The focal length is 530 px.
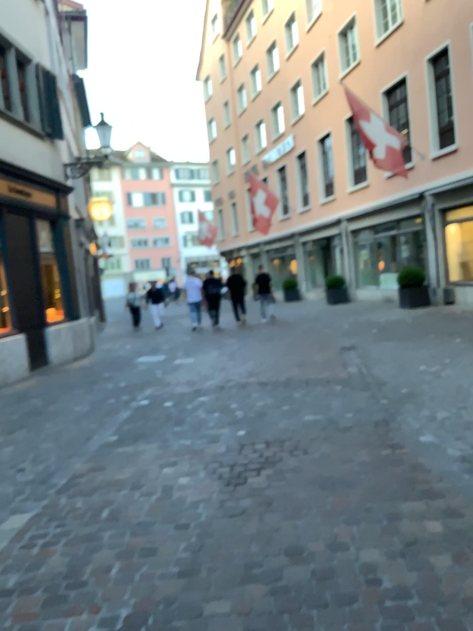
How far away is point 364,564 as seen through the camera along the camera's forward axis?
2.29 m

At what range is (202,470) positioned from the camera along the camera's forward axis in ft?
11.8

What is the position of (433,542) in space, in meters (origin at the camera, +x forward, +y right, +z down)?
(2.44, 0.91, 1.07)

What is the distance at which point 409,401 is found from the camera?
471cm

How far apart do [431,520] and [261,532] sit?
85 cm

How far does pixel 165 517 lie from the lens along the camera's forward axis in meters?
2.94

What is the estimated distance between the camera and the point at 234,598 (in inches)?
83.8

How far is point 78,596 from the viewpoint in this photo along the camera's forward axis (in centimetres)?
226

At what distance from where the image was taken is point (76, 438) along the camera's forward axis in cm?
473

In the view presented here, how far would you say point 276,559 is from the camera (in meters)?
2.39

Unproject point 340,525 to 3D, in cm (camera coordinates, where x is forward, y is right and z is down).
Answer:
(266, 52, 108)

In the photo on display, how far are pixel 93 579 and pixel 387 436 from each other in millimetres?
2406

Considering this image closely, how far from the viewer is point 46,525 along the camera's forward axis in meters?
3.04

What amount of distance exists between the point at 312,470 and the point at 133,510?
1.16m

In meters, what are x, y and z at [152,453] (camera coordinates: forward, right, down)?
(4.09, -0.64, 1.12)
